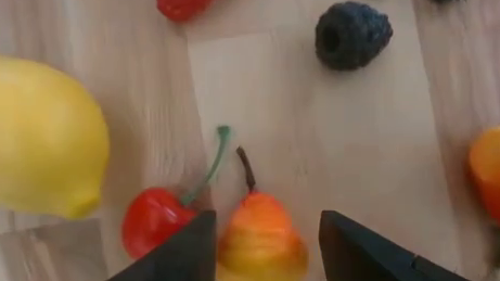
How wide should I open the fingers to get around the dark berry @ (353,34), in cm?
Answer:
About 2.4 cm across.
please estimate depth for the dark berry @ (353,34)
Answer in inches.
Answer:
Depth: 4.5 in.
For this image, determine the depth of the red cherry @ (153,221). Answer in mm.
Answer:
Around 112 mm.
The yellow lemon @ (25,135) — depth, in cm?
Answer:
That's 9.4 cm.
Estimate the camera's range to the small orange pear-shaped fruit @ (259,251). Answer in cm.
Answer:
It's 10.5 cm away.
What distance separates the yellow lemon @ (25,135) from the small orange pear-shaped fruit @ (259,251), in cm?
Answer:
7.3 cm
